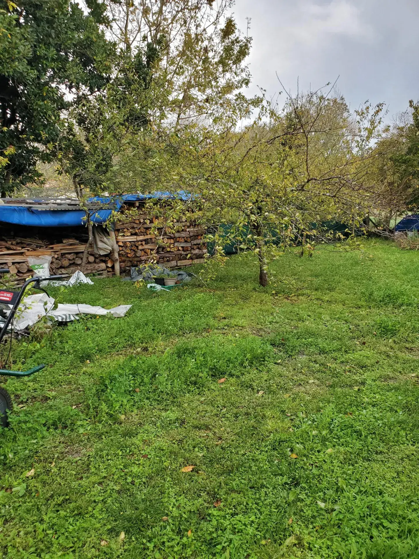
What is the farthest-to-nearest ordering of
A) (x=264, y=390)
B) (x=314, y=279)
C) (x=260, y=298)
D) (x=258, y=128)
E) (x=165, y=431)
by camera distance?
(x=258, y=128), (x=314, y=279), (x=260, y=298), (x=264, y=390), (x=165, y=431)

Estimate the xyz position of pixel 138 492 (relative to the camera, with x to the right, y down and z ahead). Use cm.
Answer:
(-48, 143, 222)

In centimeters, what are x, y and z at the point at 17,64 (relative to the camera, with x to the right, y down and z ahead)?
(-364, -408, 626)

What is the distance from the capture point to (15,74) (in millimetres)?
6570

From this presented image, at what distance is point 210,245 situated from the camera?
11.4m

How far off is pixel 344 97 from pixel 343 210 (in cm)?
1266

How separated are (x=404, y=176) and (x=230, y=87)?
894 centimetres

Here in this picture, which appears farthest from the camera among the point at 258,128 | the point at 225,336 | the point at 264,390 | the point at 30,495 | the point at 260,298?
the point at 258,128

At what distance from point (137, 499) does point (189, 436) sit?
683mm

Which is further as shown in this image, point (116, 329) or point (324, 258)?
point (324, 258)

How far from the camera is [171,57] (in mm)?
12453

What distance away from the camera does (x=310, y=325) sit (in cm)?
499

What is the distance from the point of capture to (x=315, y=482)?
2.23m

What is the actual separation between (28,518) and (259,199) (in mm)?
4642

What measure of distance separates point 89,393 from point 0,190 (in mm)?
7136

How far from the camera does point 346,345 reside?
14.1 feet

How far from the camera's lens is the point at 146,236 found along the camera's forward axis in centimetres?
961

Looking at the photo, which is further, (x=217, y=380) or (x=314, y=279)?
(x=314, y=279)

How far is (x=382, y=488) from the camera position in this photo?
2166 millimetres

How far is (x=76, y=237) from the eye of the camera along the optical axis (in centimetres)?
922

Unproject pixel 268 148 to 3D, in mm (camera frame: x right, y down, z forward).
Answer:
(1220, -2714, 6828)

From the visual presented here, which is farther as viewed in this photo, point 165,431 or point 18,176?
point 18,176

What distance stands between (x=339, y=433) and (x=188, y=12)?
1520 cm
